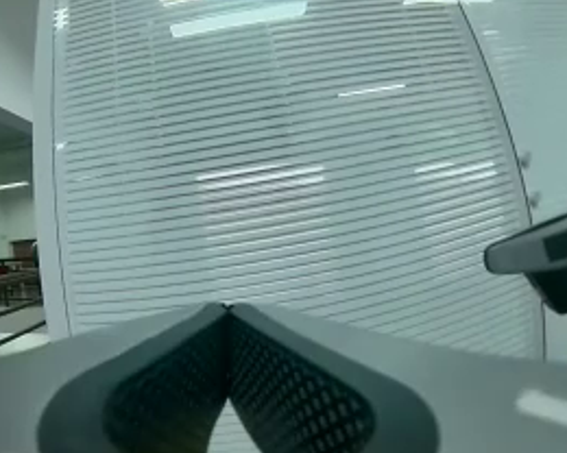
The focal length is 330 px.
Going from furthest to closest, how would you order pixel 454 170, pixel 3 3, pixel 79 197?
pixel 3 3, pixel 454 170, pixel 79 197

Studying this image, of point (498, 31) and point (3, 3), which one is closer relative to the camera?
point (498, 31)

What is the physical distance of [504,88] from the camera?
2.499ft

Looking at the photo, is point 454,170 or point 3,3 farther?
point 3,3

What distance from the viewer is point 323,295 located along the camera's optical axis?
0.72m

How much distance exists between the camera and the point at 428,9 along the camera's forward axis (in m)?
0.73

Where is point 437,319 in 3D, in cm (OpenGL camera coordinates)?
(34.6, -21.7, -75.9)

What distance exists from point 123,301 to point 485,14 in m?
1.17

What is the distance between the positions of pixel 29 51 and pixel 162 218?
233.9 centimetres

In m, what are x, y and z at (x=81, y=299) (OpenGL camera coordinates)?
(-0.423, -0.180, -0.646)

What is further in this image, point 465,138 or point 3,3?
point 3,3

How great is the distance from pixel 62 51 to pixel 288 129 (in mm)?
599

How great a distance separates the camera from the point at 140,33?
640 millimetres

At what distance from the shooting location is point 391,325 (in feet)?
2.44

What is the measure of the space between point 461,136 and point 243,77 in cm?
54.0

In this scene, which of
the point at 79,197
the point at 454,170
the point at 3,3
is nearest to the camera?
the point at 79,197

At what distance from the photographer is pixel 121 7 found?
2.057 ft

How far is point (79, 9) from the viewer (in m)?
0.61

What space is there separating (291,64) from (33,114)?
2.060 ft

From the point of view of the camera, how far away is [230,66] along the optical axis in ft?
2.22

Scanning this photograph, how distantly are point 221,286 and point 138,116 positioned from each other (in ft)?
1.36

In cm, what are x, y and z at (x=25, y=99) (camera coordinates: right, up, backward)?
(-183.9, 82.8, -176.4)

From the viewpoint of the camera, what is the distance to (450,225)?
0.76 meters
